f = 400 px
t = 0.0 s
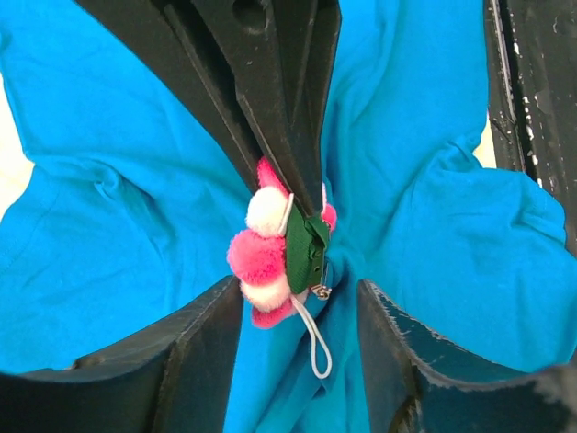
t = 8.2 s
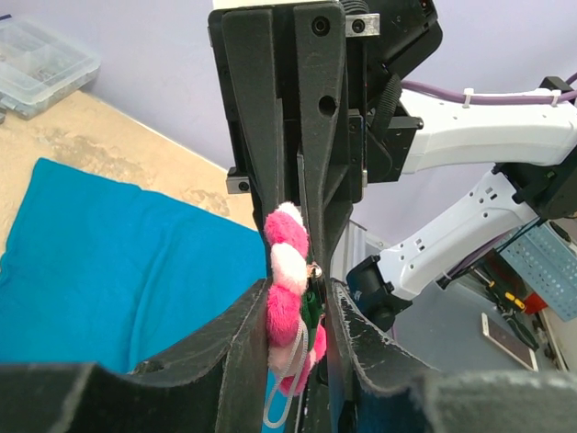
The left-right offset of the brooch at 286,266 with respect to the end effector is 0.3 cm left.
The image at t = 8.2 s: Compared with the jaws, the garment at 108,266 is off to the left.
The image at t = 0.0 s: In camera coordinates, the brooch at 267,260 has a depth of 12.9 cm.
